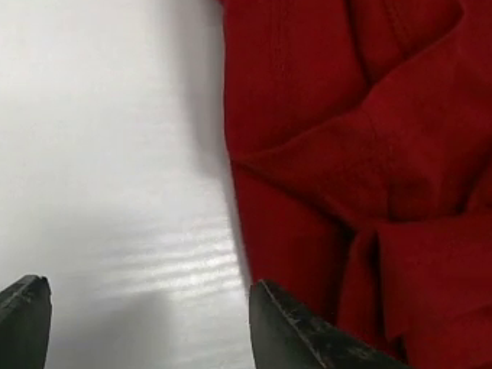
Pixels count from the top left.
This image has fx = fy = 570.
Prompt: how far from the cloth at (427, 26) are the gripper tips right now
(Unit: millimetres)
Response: 130 millimetres

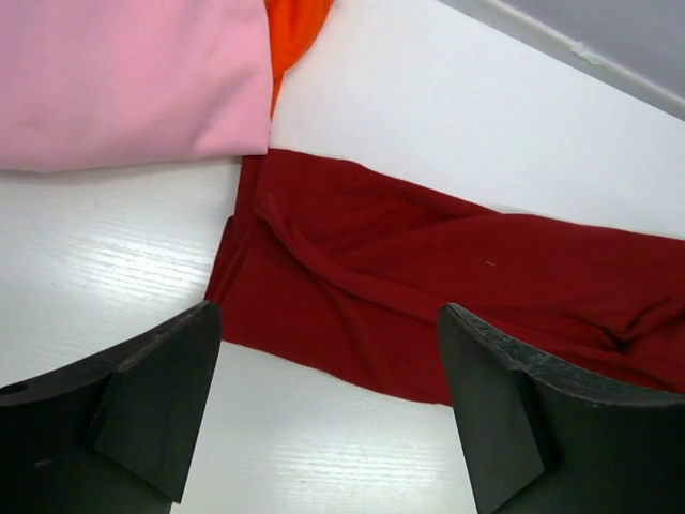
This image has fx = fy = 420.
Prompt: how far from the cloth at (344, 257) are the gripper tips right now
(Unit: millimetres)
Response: 193 millimetres

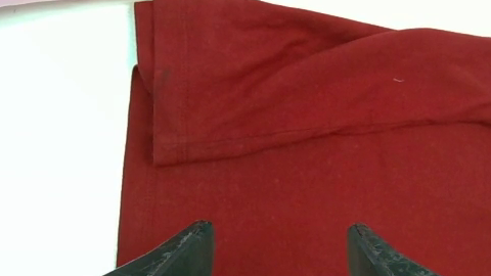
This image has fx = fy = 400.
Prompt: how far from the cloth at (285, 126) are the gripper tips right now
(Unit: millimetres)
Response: 195 millimetres

